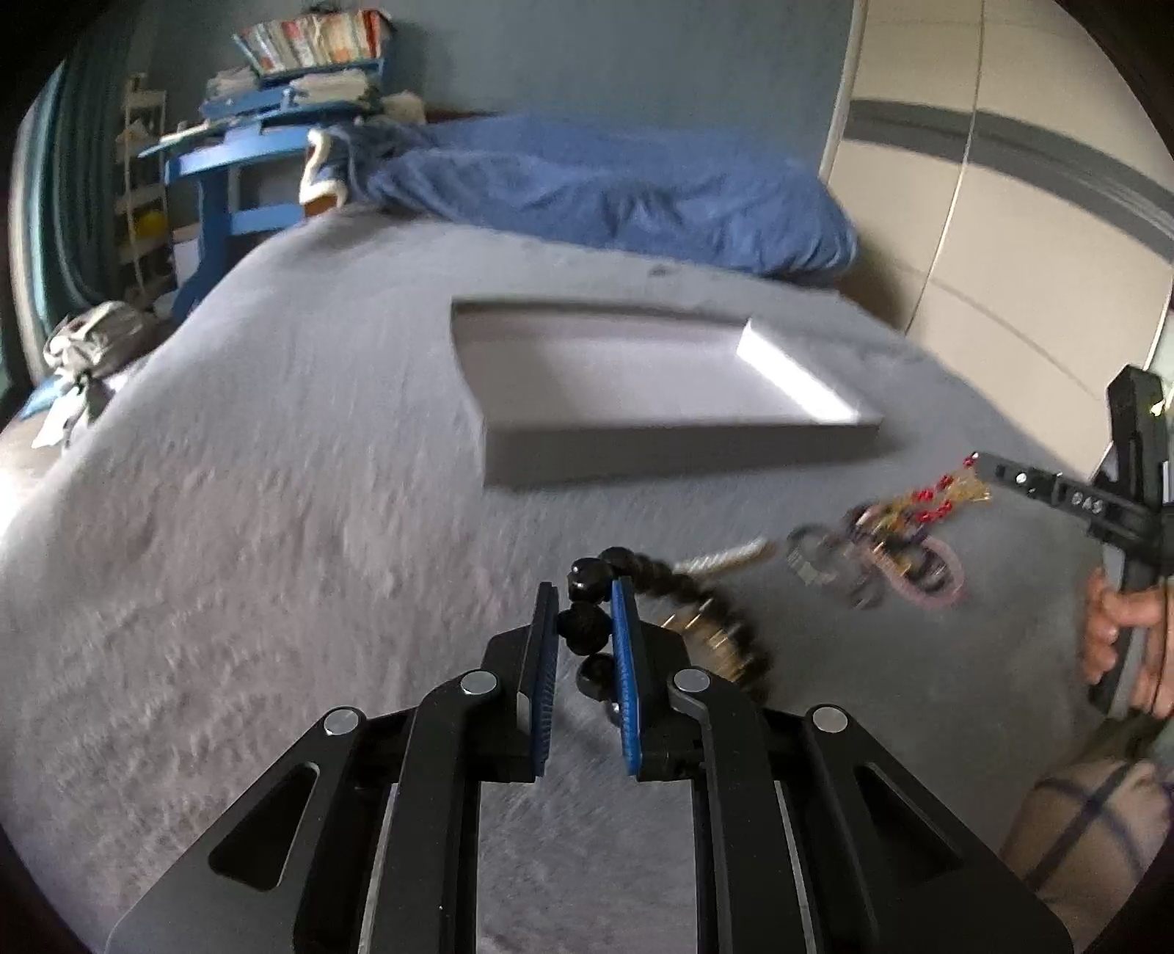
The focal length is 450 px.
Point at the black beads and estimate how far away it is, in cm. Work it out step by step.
Position in the image: (588, 624)
Edges: (570, 607), (602, 649)
Size in the image = sqrt((602 - 570)^2 + (649 - 607)^2) = 53 px
Physical size ≈ 1.5 cm
Depth = focal length * physical size / size in the image = 450 * 1.5 / 53 = 12.7 cm
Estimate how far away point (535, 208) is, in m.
0.859
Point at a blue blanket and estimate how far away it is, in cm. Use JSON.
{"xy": [624, 199], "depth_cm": 88.5}
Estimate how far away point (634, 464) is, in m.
0.225
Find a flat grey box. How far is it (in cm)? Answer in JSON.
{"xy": [661, 448], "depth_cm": 22.3}
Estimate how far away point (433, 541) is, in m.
0.180
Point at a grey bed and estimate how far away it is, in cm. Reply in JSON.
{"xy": [243, 514], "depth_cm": 16.4}
